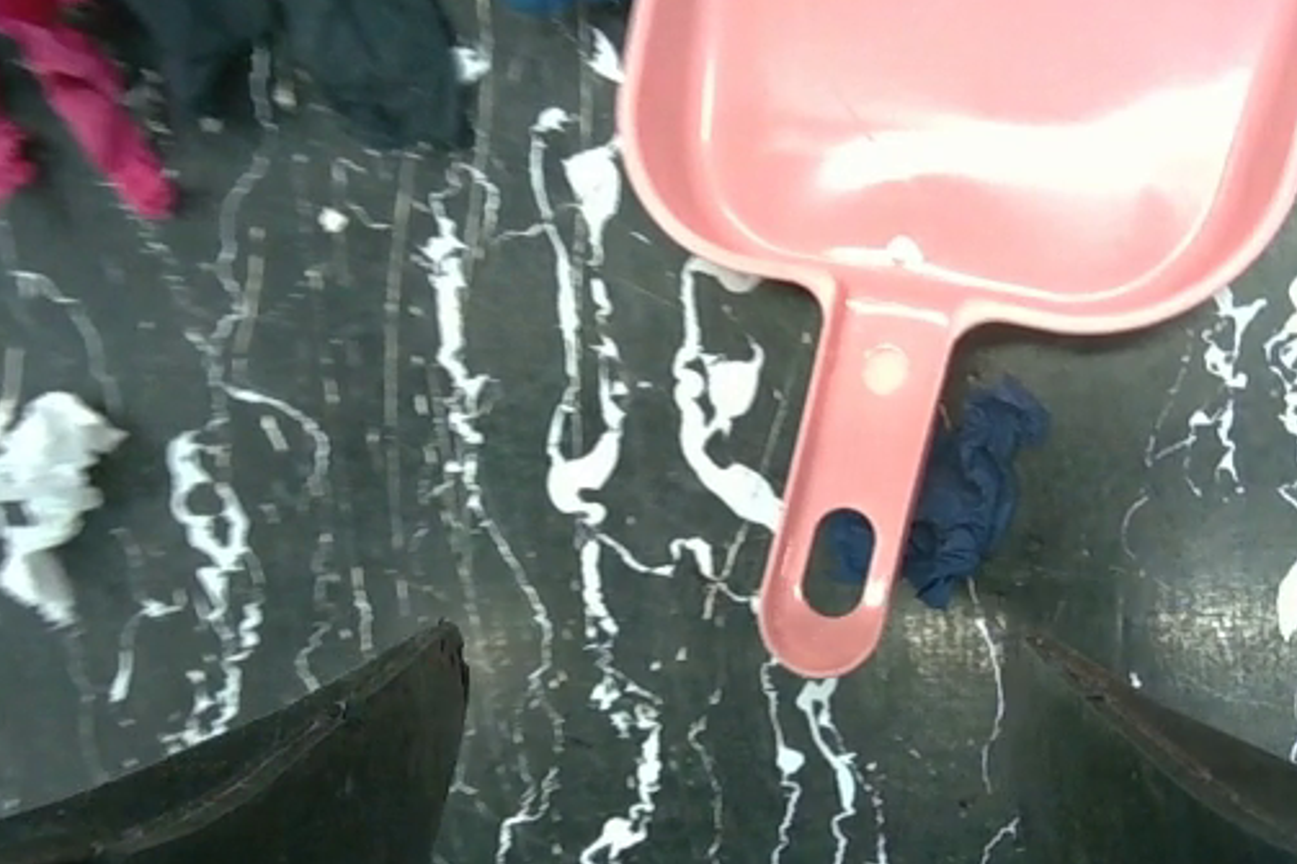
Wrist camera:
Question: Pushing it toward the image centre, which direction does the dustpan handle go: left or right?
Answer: Left.

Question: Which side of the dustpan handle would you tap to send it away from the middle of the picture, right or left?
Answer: Left.

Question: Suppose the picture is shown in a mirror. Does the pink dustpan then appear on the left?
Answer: Yes.

